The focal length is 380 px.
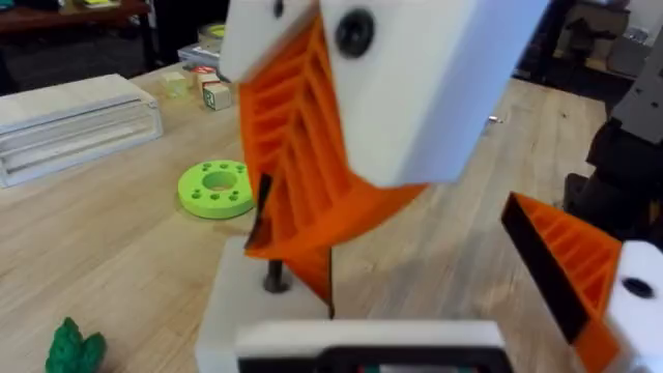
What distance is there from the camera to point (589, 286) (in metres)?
0.091

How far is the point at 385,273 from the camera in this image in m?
0.367

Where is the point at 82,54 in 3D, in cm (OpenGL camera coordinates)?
(-183.1, 100.9, -280.1)

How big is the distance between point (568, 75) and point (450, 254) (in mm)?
1598

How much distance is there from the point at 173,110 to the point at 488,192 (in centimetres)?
47.0

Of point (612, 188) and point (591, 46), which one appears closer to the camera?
point (612, 188)

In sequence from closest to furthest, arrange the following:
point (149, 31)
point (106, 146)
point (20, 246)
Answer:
1. point (20, 246)
2. point (106, 146)
3. point (149, 31)

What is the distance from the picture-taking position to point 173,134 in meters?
0.522

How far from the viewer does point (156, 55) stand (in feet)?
8.554

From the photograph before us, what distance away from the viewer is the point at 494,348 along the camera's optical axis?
3.95 inches

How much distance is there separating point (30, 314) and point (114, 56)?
10.170ft

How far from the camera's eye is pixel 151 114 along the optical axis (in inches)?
19.35

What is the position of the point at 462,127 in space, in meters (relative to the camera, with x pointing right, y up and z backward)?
(0.033, 0.015, -0.093)

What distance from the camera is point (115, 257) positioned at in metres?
0.347

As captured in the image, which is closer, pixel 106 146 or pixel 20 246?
pixel 20 246

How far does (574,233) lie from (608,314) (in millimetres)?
28

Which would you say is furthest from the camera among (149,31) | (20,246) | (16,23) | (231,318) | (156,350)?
(149,31)

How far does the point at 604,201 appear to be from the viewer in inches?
16.33

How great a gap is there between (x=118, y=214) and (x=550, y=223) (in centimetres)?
39.8

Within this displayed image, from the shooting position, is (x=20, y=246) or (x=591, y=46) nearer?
(x=20, y=246)

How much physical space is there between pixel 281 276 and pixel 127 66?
3075mm

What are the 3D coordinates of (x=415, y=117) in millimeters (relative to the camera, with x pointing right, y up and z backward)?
(20, 16, -85)

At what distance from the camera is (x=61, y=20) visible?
119.8cm
